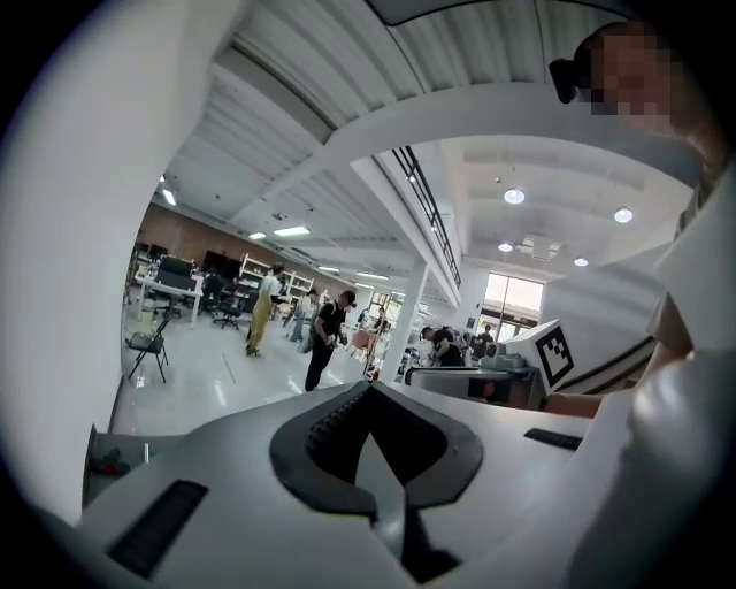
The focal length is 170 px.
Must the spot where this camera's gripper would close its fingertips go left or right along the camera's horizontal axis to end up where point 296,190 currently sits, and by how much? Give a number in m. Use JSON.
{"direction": "left", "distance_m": 1.122}

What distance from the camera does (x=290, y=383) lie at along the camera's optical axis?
2522 mm

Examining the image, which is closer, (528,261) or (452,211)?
(452,211)

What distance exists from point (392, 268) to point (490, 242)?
535.4 centimetres

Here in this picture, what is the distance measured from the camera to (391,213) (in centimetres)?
191.1

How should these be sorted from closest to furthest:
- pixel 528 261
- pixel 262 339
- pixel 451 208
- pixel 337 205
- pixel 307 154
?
pixel 307 154 → pixel 337 205 → pixel 262 339 → pixel 451 208 → pixel 528 261

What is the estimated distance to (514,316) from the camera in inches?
248.07

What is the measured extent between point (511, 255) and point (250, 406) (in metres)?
9.447

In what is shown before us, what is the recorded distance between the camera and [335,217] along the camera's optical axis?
9.820ft

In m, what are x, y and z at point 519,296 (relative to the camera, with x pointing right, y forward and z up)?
(6.778, 6.349, 0.014)

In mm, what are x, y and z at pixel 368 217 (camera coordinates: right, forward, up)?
(8, 2707, 1293)

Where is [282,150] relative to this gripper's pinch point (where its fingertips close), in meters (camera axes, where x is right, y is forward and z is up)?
(-0.978, 1.391, 1.716)

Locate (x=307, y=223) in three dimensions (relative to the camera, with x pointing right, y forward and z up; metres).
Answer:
(-1.329, 3.543, 1.605)

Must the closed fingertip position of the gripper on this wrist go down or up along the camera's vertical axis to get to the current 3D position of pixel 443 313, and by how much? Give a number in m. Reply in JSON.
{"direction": "down", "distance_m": 0.718}

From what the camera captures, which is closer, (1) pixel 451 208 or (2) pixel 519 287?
(1) pixel 451 208

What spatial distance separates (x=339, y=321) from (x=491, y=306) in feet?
24.352

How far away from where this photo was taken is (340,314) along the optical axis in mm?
2528

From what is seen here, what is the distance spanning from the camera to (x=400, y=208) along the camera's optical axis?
2036 millimetres

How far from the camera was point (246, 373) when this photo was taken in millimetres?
2292

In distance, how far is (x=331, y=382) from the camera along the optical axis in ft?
9.977

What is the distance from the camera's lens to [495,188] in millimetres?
4037

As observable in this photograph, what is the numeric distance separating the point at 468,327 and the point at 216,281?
9.212m

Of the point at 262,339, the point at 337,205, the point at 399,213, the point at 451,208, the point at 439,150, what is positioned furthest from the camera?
the point at 451,208

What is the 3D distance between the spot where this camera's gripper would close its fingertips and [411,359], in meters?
4.145

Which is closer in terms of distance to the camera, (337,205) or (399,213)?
(399,213)

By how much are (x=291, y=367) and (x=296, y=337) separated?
1.570 m

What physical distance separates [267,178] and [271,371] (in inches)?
123.52
